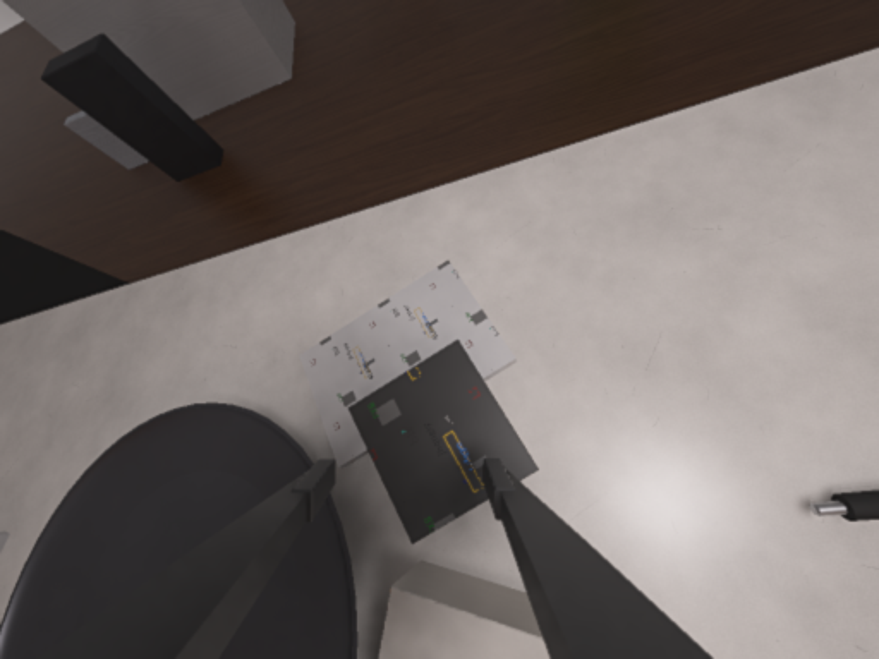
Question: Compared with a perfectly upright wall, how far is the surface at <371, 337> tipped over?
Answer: Approx. 90°.

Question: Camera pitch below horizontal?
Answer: Approx. 64°.

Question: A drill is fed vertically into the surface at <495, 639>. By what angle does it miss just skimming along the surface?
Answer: Approx. 90°.

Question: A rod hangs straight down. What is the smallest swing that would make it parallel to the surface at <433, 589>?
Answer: Approx. 0°.

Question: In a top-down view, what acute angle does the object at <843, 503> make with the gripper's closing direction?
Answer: Approx. 7°.

